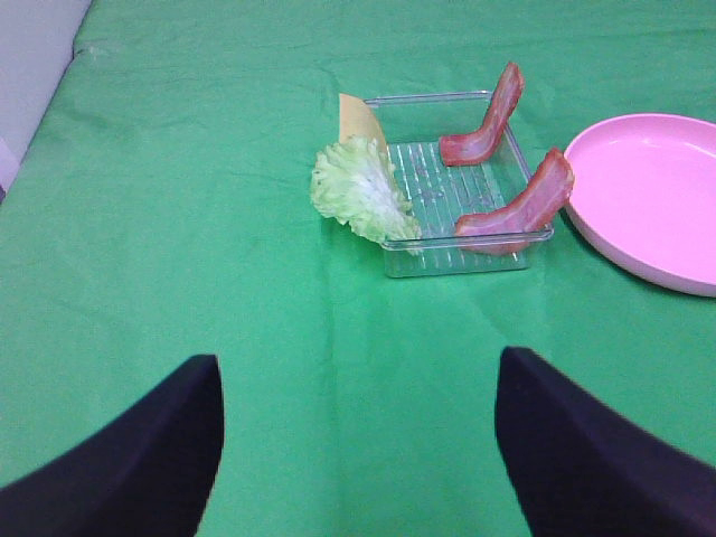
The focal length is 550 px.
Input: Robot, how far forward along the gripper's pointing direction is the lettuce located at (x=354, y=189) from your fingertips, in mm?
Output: 321 mm.
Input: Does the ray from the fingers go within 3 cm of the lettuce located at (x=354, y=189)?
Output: no
